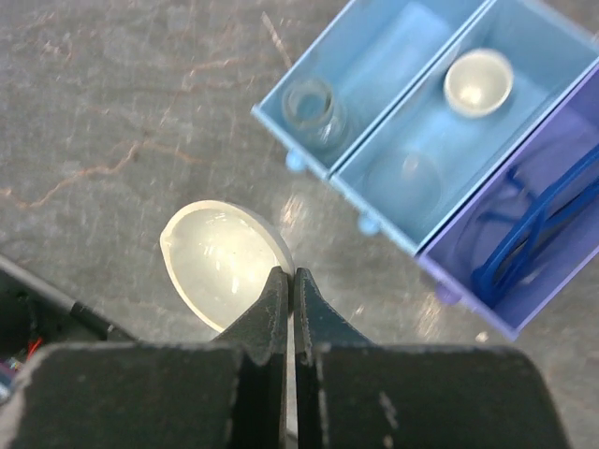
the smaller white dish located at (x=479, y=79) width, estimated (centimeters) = 5
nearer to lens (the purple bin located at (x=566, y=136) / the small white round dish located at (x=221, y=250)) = small white round dish
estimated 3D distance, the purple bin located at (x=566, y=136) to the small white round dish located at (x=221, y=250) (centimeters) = 28
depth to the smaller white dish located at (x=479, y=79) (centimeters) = 27
